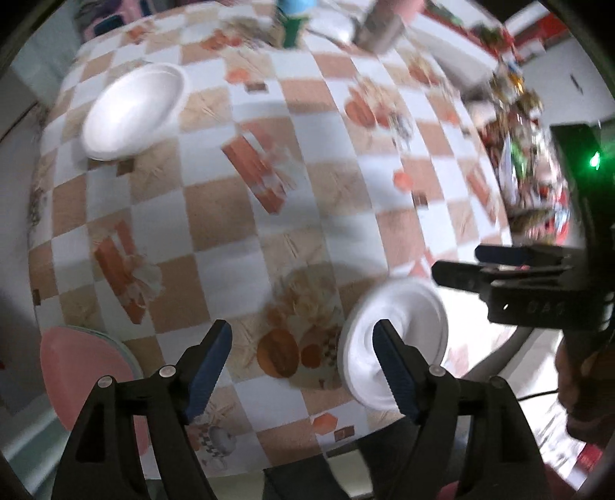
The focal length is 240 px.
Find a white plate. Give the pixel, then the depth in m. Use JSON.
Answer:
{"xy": [424, 324], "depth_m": 0.254}

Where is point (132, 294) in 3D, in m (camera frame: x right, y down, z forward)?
(-0.175, 0.033, 0.198)

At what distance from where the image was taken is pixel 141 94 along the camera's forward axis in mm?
193

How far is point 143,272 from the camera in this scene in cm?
20.2

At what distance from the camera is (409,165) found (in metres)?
0.28

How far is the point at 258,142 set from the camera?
0.23m

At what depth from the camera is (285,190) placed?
240 millimetres

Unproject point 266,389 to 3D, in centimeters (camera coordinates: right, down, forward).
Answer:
(-3.8, 13.5, 22.6)

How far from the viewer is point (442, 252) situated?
0.29 m

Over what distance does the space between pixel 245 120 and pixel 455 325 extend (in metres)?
0.40

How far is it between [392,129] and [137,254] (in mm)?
354

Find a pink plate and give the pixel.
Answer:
(83, 369)

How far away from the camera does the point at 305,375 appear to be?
237mm

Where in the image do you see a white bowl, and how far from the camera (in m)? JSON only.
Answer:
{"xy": [133, 112], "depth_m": 0.191}

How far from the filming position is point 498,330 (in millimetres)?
332

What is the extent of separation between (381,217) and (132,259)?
0.924ft

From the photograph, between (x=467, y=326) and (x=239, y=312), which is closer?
(x=239, y=312)

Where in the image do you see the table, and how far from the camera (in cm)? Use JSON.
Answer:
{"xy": [238, 265], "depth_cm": 22.7}

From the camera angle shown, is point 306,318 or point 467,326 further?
point 467,326

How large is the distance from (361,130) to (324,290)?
20.6cm
